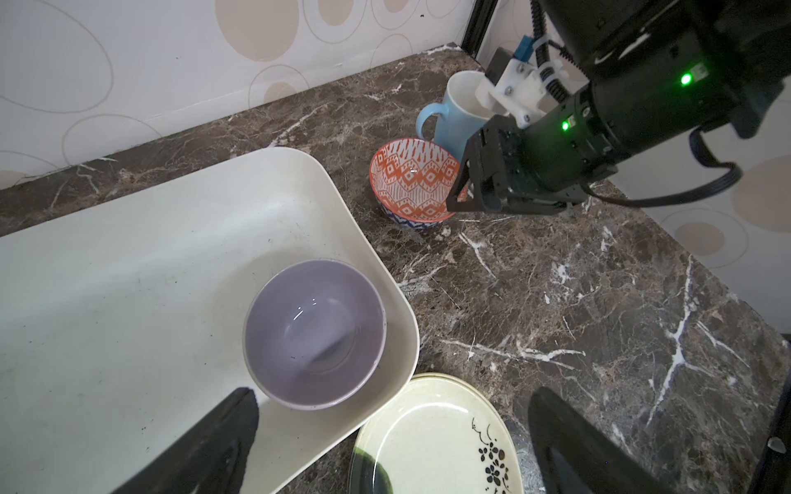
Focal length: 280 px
Sideways adjustment for the cream plate at (x=435, y=443) in metres?
Answer: 0.040 right
sideways and vertical correction to aim the gripper at the red-patterned bowl at (x=413, y=168) in metres?
Answer: 0.032 right / 0.006 up
Where does the lavender bowl at (x=317, y=323) sit, left or right, with respect to the gripper?
Answer: left
Which vertical adjustment, up or down in the camera picture, aims the jaws straight at the cream plate at (x=435, y=443)?
Answer: down
